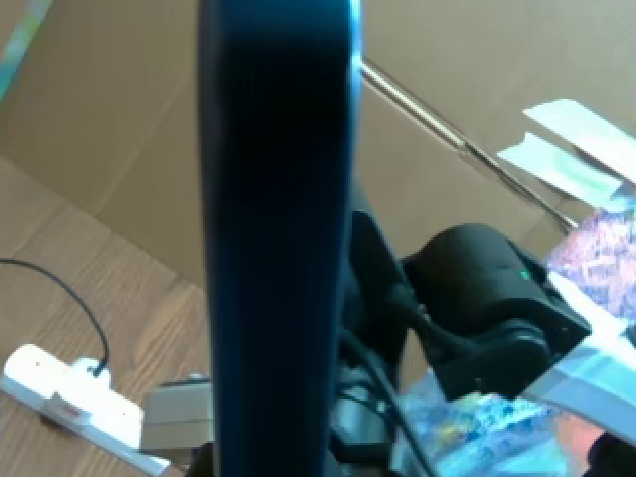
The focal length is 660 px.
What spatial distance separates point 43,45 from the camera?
0.938 meters

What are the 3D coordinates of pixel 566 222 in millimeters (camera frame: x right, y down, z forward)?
(377, -24, 1024)

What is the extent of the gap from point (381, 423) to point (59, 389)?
457mm

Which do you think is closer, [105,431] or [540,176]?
[105,431]

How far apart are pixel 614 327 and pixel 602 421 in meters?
0.056

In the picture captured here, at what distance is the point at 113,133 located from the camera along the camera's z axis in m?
0.985

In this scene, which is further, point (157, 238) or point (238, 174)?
point (157, 238)

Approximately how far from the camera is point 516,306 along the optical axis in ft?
1.044

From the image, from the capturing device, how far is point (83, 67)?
0.949 metres

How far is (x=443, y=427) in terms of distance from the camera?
1186 millimetres

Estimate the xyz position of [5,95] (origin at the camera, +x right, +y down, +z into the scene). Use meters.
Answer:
(-0.478, -0.218, 0.965)

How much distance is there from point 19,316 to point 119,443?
20.6cm

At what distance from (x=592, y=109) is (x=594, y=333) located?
686mm

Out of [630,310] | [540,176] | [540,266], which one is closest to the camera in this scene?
[540,266]

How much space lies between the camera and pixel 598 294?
3.550ft

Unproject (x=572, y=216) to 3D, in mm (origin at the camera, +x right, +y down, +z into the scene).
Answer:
(384, -33, 1019)

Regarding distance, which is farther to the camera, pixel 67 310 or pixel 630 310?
pixel 630 310

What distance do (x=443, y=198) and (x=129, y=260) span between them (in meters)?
0.493

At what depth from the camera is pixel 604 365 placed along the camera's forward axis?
361 mm

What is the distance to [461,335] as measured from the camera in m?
0.318

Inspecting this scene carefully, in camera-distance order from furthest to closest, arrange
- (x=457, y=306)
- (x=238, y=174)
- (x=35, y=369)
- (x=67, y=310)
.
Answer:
(x=67, y=310), (x=35, y=369), (x=457, y=306), (x=238, y=174)

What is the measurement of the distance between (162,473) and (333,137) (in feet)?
2.460

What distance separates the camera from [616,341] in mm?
366
